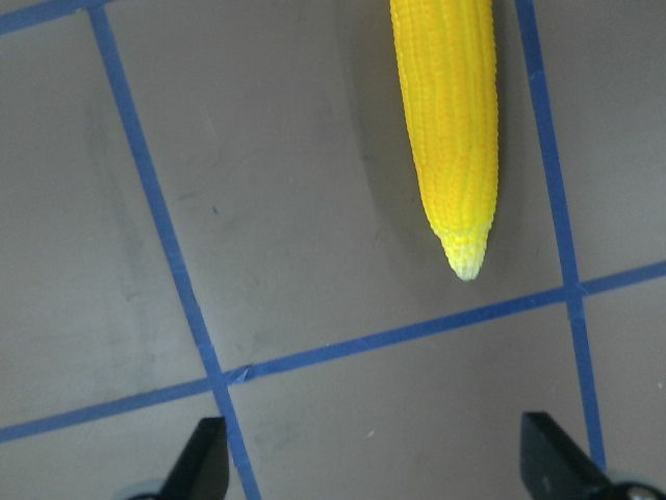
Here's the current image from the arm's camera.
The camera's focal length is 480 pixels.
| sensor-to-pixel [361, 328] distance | 0.31m |
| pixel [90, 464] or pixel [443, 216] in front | pixel [443, 216] |
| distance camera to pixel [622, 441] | 0.33m |
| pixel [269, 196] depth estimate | 0.29m |
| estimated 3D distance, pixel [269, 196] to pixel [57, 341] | 0.17m |
